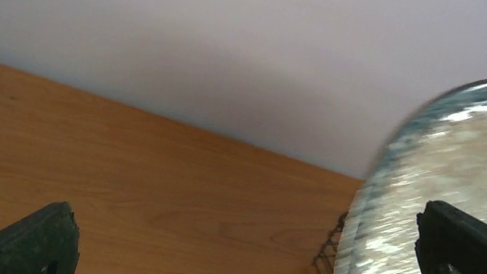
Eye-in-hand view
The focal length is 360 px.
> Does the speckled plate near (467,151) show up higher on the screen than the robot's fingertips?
yes
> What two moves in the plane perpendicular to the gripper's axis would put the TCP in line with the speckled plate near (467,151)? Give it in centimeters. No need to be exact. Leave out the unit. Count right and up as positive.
[14, -5]
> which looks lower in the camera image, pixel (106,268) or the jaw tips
pixel (106,268)
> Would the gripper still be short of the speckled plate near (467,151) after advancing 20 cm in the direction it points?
no
